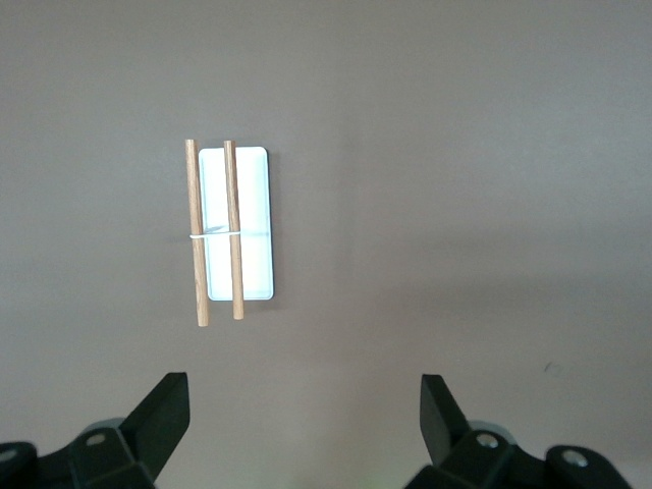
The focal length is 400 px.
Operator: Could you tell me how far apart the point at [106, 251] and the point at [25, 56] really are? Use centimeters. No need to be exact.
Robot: 32 centimeters
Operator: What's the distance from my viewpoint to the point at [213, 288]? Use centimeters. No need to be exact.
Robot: 64 centimeters
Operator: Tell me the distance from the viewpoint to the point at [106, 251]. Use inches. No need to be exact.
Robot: 25 inches
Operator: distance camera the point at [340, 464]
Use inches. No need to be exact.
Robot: 27 inches
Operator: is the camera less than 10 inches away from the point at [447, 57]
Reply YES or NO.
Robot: NO
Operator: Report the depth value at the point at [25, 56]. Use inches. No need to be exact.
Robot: 24 inches
